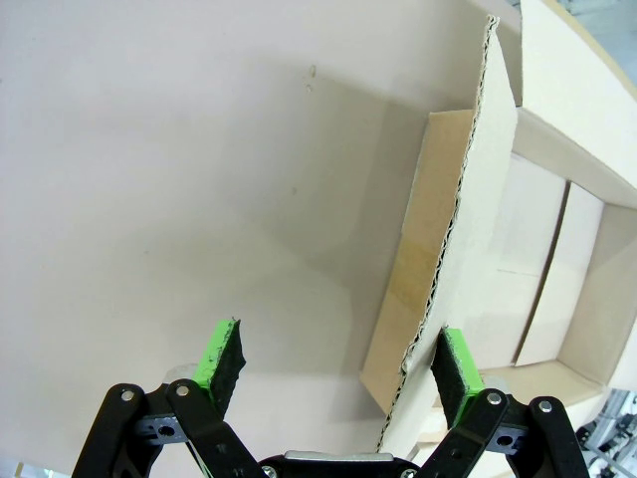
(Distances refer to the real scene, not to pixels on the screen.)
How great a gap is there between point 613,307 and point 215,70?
21.08 inches

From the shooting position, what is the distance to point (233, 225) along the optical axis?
26.2 centimetres

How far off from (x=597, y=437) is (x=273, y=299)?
1723 mm

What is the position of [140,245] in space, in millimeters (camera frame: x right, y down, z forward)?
(-131, 1, 243)

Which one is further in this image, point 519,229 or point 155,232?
point 519,229

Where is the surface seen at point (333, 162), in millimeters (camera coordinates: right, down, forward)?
(11, -63, 274)

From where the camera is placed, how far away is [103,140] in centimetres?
21.7

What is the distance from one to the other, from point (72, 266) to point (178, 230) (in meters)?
0.091

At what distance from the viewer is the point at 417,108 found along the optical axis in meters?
0.284

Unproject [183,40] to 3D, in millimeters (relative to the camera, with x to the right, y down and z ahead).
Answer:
(-97, -146, 217)

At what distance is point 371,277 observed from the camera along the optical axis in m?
0.308

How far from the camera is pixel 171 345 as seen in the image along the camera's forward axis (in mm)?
267

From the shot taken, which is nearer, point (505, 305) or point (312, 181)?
point (312, 181)

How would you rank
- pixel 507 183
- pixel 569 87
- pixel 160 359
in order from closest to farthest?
pixel 569 87 → pixel 160 359 → pixel 507 183

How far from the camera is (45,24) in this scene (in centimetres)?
17.6

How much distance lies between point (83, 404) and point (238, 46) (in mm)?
325

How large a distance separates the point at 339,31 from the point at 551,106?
168mm

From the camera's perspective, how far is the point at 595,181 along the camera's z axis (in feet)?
1.012

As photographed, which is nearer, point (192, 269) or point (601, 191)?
point (192, 269)

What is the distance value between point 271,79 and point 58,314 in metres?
0.247

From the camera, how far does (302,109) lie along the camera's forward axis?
257 millimetres

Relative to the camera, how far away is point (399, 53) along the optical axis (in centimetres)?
26.8

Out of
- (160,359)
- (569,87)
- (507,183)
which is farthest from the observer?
(507,183)
